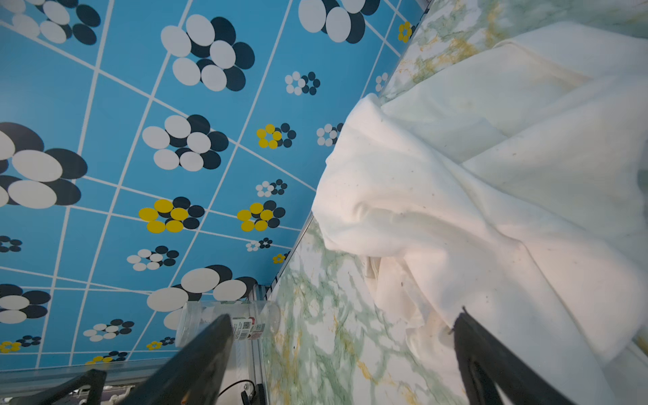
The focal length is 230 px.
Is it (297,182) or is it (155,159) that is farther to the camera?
(297,182)

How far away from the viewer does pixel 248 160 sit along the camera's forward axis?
0.439 meters

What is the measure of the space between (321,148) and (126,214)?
37.3cm

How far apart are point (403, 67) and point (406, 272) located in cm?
31.6

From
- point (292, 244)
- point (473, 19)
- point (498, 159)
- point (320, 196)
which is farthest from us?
point (292, 244)

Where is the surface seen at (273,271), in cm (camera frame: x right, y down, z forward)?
(-17.8, 18.6, 60.1)

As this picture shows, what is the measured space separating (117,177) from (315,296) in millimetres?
373

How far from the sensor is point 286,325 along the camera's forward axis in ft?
1.390

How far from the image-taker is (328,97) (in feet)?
1.431

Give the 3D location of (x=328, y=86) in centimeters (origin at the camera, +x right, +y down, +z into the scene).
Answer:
(-2.3, -19.5, 42.6)

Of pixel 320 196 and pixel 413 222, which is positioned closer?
pixel 413 222

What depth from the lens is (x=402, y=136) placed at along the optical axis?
162 mm

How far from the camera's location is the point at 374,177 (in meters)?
0.161

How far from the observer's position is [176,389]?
0.062 metres

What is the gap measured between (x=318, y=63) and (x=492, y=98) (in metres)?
0.285

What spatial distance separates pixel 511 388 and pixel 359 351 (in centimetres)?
25.7

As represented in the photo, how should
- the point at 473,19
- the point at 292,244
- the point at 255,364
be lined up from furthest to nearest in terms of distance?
1. the point at 292,244
2. the point at 255,364
3. the point at 473,19

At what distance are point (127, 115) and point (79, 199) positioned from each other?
0.157 meters

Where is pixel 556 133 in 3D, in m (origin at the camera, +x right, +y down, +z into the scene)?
(0.134, -0.037, 0.141)

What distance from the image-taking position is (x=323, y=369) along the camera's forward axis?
0.320 metres

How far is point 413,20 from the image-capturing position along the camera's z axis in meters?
0.423

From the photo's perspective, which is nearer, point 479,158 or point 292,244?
point 479,158

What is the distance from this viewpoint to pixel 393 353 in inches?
9.72
